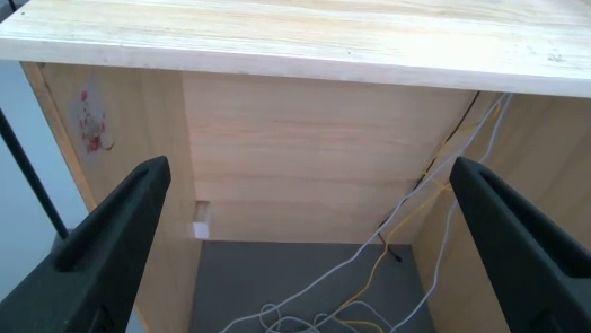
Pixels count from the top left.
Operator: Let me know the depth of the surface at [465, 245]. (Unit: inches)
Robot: about 38.9 in
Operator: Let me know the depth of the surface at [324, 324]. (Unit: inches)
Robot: about 42.3 in
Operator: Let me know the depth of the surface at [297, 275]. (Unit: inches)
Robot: about 45.6 in
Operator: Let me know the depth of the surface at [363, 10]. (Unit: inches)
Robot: about 14.3 in
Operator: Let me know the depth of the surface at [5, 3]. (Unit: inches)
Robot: about 94.8 in
